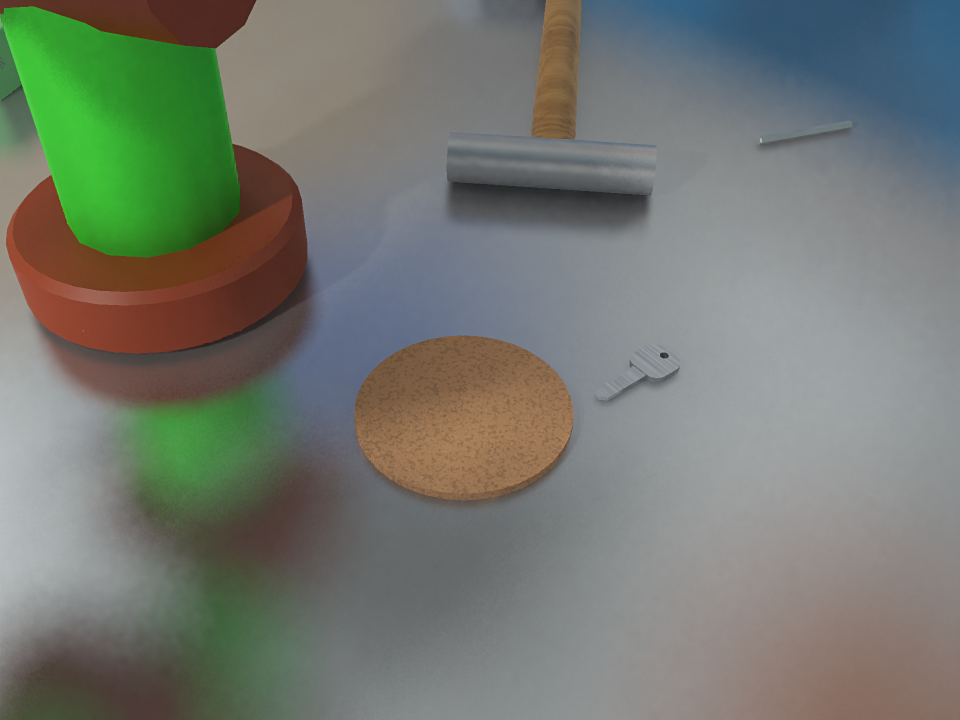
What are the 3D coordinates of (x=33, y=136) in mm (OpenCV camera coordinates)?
(-258, -129, 559)

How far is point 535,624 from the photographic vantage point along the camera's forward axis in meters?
0.33

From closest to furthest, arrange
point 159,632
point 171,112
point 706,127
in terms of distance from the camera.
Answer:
point 159,632, point 171,112, point 706,127

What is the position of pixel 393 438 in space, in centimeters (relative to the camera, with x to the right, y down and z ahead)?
(-3.5, 3.1, 38.7)

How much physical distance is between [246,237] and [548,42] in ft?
0.89

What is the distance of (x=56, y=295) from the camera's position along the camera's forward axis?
407mm

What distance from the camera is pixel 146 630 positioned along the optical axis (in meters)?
0.33

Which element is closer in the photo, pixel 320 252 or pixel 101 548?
pixel 101 548

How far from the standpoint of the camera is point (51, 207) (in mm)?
447

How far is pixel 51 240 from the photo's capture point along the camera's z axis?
0.43 metres

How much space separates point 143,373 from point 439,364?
128 millimetres

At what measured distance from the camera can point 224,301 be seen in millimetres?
419

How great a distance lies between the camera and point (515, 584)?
34.3 cm

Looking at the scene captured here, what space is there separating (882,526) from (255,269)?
0.904ft

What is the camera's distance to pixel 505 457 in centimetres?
38.1

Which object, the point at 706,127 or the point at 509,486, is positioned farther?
the point at 706,127

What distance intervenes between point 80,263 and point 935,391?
1.223 ft
